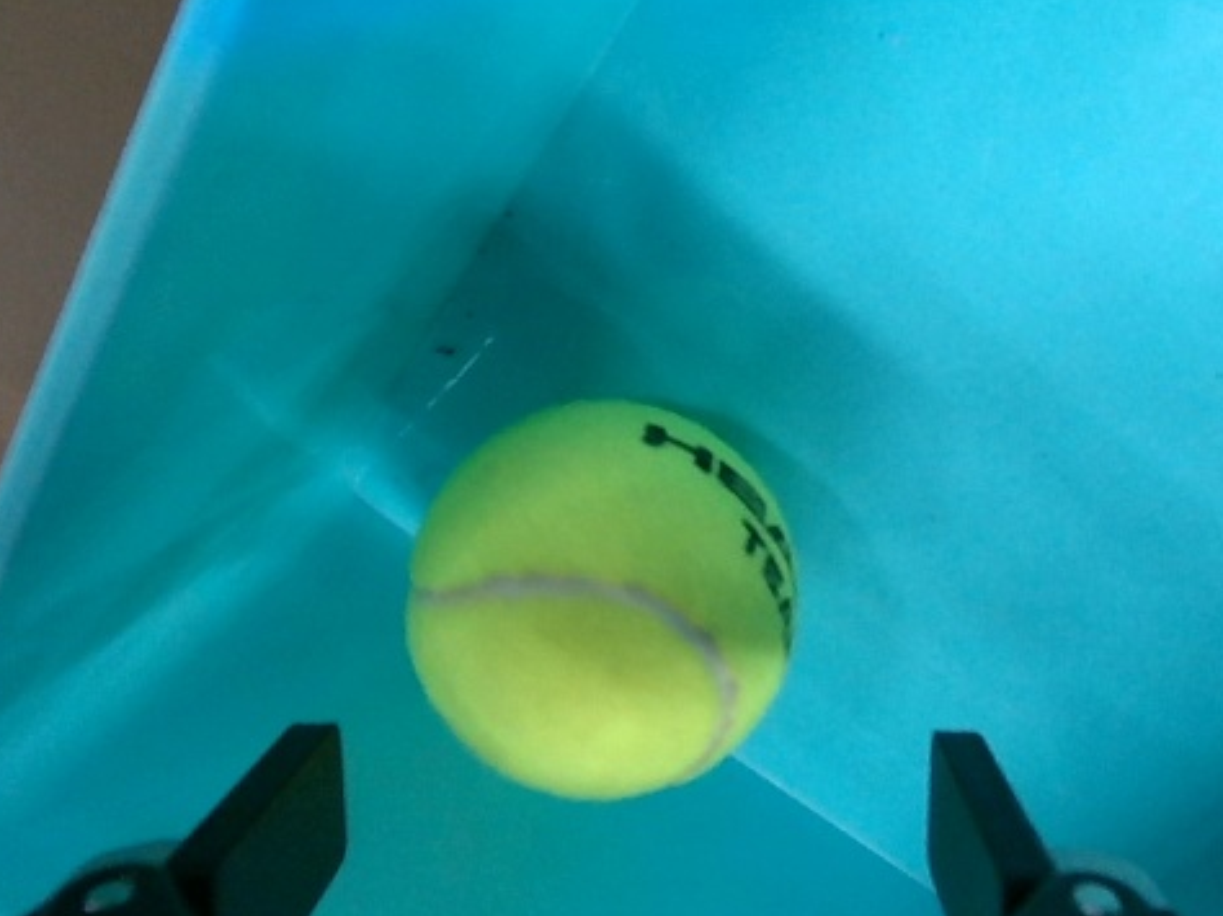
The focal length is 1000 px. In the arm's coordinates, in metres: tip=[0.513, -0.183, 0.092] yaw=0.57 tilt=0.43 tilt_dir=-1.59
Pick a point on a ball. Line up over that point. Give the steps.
Ball: at (602, 594)
Going straight down, the gripper lands at: (654, 727)
Gap right in the picture: about -0.010 m
Gap up in the picture: about 0.022 m
Picture right, in the arm's axes = (cos(yaw), sin(yaw)) = (cos(0.57), sin(0.57)) = (0.842, 0.540)
Picture up, in the arm's axes = (-sin(yaw), cos(yaw)) = (-0.540, 0.842)
Move = gap right * picture right + gap up * picture up = -0.010 * (0.842, 0.540) + 0.022 * (-0.540, 0.842) = (-0.020, 0.013) m
New position = tip + move = (0.513, -0.183) + (-0.020, 0.013) = (0.493, -0.170) m
Length of the move = sqrt((-0.020)^2 + 0.013^2) = 0.024 m
Already lined up (within 0.02 m)? 0.024 >= 0.02, so no
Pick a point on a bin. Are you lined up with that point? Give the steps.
Bin: at (267, 233)
Going straight down, the gripper lands at: (654, 727)
Gap right in the picture: about -0.031 m
Gap up in the picture: about 0.094 m
Picture right, in the arm's axes = (cos(yaw), sin(yaw)) = (cos(0.57), sin(0.57)) = (0.842, 0.540)
Picture up, in the arm's axes = (-sin(yaw), cos(yaw)) = (-0.540, 0.842)
Move = gap right * picture right + gap up * picture up = -0.031 * (0.842, 0.540) + 0.094 * (-0.540, 0.842) = (-0.077, 0.062) m
New position = tip + move = (0.513, -0.183) + (-0.077, 0.062) = (0.436, -0.121) m
Length of the move = sqrt((-0.077)^2 + 0.062^2) = 0.099 m
Lined up (within 0.02 m)? 0.099 >= 0.02, so no
